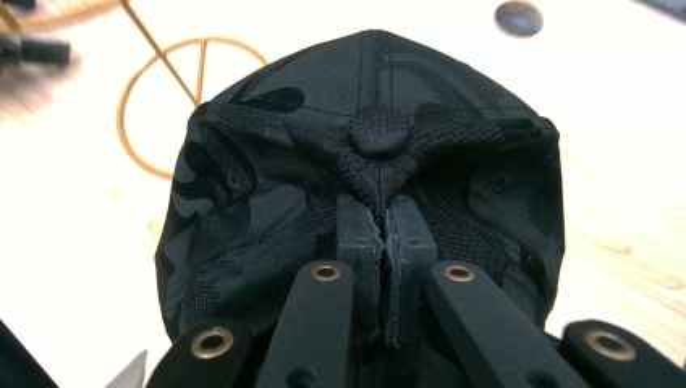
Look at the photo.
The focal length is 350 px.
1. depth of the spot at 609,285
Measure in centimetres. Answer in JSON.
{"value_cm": 27.3}
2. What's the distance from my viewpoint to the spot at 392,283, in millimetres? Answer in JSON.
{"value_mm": 81}
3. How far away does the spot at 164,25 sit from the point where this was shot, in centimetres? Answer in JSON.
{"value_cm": 39.0}
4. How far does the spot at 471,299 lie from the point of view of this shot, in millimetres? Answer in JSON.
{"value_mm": 63}
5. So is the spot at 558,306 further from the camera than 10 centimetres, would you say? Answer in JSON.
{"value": true}
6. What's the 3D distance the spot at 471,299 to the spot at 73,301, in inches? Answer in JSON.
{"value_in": 13.7}
